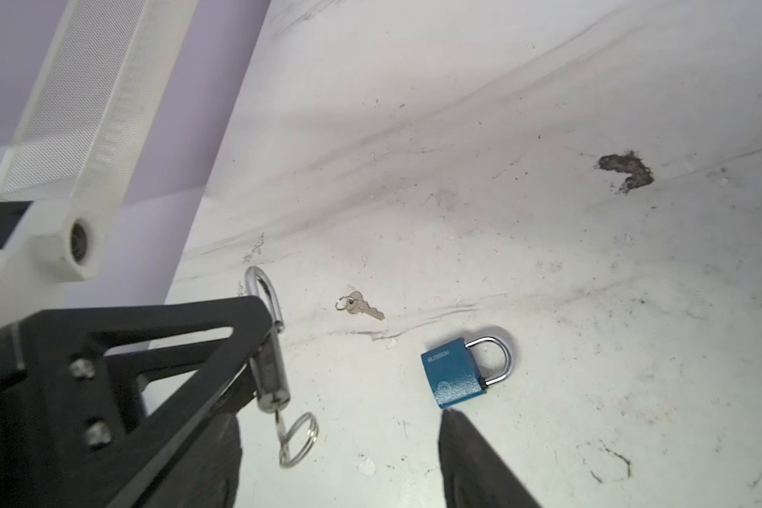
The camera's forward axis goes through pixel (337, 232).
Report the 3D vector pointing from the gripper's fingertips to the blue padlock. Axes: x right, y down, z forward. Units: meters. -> (0.088, 0.051, 0.155)
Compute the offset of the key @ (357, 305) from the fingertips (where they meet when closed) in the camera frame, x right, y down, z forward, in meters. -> (0.022, 0.018, 0.240)
